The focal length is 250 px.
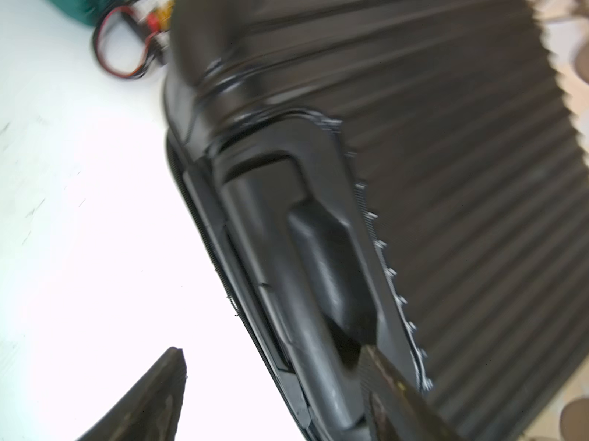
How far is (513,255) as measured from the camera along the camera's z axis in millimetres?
211

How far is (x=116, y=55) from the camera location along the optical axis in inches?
10.85

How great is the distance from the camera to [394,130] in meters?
0.156

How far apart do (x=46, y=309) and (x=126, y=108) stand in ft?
0.739

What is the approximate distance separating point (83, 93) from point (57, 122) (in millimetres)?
43

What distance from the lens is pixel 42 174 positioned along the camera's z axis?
0.785ft

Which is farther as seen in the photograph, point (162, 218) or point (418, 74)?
point (162, 218)

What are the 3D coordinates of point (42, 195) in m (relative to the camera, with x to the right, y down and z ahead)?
(-0.269, -0.025, 0.238)

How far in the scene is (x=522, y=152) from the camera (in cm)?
22.3

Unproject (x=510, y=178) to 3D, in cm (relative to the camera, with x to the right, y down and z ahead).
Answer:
(17.2, -3.2, 21.4)

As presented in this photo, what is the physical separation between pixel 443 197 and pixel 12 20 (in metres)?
0.445

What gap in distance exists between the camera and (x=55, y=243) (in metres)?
0.241

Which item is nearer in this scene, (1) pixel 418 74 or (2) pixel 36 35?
(1) pixel 418 74

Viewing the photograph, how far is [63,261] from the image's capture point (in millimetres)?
243

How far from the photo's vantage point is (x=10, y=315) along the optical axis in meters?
0.221

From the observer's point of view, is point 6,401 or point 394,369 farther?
point 6,401

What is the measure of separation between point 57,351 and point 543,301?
1.511 ft

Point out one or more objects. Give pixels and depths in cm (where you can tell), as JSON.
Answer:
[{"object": "suitcase", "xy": [456, 191], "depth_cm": 18.4}, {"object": "handle", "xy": [283, 273]}]
